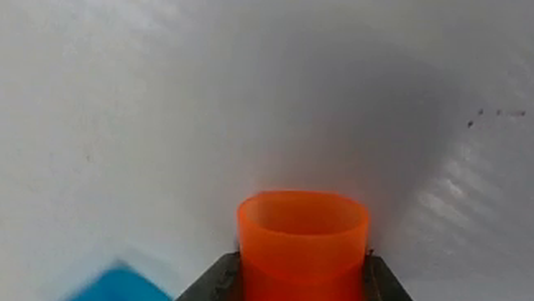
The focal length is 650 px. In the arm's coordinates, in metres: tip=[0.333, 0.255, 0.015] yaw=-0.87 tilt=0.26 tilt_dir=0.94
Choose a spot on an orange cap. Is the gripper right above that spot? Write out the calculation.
Orange cap: at (303, 239)
Going straight down, the gripper lands at: (300, 269)
Offset right in the image ≈ 0.002 m
Offset up in the image ≈ 0.019 m
Image right, in the arm's axes = (cos(yaw), sin(yaw)) = (cos(-0.87), sin(-0.87)) = (0.645, -0.764)
Image up, in the arm's axes = (-sin(yaw), cos(yaw)) = (0.764, 0.645)
Move = offset right × image right + offset up × image up = 0.002 × (0.645, -0.764) + 0.019 × (0.764, 0.645) = (0.016, 0.011) m
New position = tip + move = (0.333, 0.255) + (0.016, 0.011) = (0.349, 0.266) m
Length of the move = √(0.016² + 0.011²) = 0.019 m
Lined up (within 0.02 m)? 0.019 < 0.02, so yes
